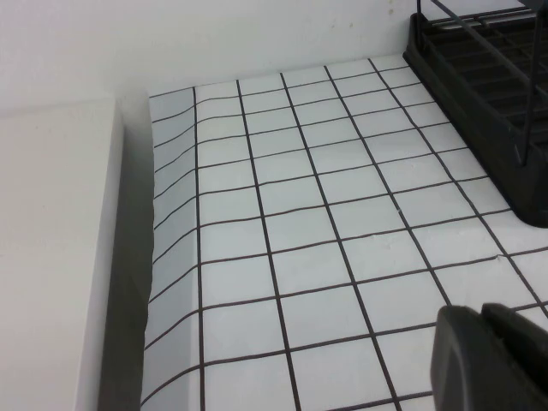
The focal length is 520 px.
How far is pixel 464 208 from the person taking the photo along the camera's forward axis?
0.344 m

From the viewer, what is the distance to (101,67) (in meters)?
0.473

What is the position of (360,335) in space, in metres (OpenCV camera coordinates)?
(0.048, 0.065, 0.273)

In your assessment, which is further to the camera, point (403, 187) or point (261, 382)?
point (403, 187)

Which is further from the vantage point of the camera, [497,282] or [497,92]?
[497,92]

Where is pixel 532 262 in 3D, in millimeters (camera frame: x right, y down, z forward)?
(154, 29, 306)

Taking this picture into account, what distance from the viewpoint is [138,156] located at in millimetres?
529

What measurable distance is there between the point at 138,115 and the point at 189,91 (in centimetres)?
5.6

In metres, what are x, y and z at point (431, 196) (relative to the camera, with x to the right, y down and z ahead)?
(0.112, -0.011, 0.356)

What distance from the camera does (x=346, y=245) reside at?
0.325m

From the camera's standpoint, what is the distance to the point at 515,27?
1.597 feet

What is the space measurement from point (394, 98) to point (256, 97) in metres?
0.124

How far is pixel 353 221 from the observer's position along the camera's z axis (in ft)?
1.121

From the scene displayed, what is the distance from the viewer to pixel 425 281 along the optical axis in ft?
0.985

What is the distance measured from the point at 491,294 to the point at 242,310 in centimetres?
13.8

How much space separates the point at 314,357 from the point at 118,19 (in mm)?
339

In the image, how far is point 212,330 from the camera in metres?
0.278

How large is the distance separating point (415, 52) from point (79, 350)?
37.9cm

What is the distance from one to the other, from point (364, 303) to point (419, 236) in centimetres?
6.7

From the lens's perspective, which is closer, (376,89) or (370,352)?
(370,352)

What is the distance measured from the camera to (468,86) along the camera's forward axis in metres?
0.389
